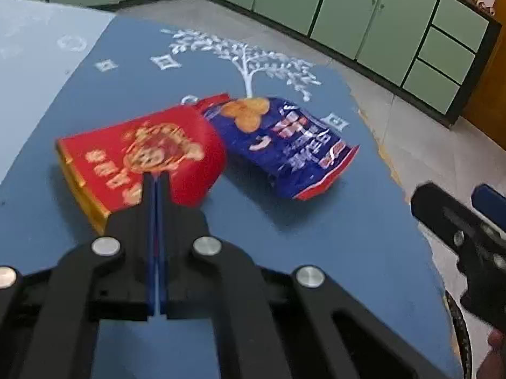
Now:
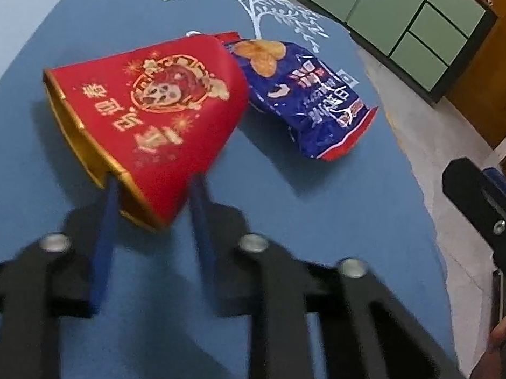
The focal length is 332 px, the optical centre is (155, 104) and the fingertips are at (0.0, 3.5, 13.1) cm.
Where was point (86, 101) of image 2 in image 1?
[87, 165]
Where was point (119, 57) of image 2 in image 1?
[117, 127]
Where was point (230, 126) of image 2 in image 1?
[209, 179]
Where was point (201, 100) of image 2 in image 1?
[178, 161]
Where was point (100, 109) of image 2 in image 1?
[98, 171]
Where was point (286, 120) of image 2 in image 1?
[264, 169]
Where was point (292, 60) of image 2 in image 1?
[275, 114]
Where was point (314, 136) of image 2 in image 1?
[294, 179]
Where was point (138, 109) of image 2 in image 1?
[128, 170]
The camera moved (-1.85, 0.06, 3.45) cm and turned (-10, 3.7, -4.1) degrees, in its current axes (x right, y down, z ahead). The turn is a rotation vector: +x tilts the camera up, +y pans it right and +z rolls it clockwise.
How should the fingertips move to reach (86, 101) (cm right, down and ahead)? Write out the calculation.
In image 1: (87, 165)
Lens distortion: small
Without the rotation = (87, 165) rotated by (10, -3.7, 4.1) degrees = (63, 101)
Parallax in x = 63 - 86 = -23 px
Pixels from centre = 63 - 155 = -92 px
Depth = (focal length * move right - pixels from centre * move ahead) / parallax = (332 * (-1.85) - (-92) * 3.45) / (-23) = (-614.2 - (-317.4)) / (-23) = -296.8 / (-23) = 12.9 cm
Right of the camera = (x - centre x) * depth / focal length = (86 - 155) * 12.9 / 332 = -2.7 cm
Down from the camera = (y - centre y) * depth / focal length = (101 - 104) * 12.9 / 332 = -0.1 cm
Offset = (right, down, depth) - fingertips = (-2.7, -0.1, 12.9) - (0.0, 3.5, 13.1) = (-2.7, -3.6, -0.2) cm
If I closed now, would that point be between the fingertips? no
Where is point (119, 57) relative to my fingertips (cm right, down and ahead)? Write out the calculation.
In image 1: (117, 127)
Lens distortion: small
Without the rotation = (117, 127) rotated by (10, -3.7, 4.1) degrees = (95, 65)
Parallax in x = 95 - 119 = -24 px
Pixels from centre = 95 - 155 = -60 px
Depth = (focal length * move right - pixels from centre * move ahead) / parallax = (332 * (-1.85) - (-60) * 3.45) / (-24) = (-614.2 - (-207)) / (-24) = -407.2 / (-24) = 17.0 cm
Right of the camera = (x - centre x) * depth / focal length = (119 - 155) * 17.0 / 332 = -1.8 cm
Down from the camera = (y - centre y) * depth / focal length = (57 - 104) * 17.0 / 332 = -2.4 cm
Offset = (right, down, depth) - fingertips = (-1.8, -2.4, 17.0) - (0.0, 3.5, 13.1) = (-1.8, -5.9, 3.9) cm
If I closed now, would that point be between the fingertips? no
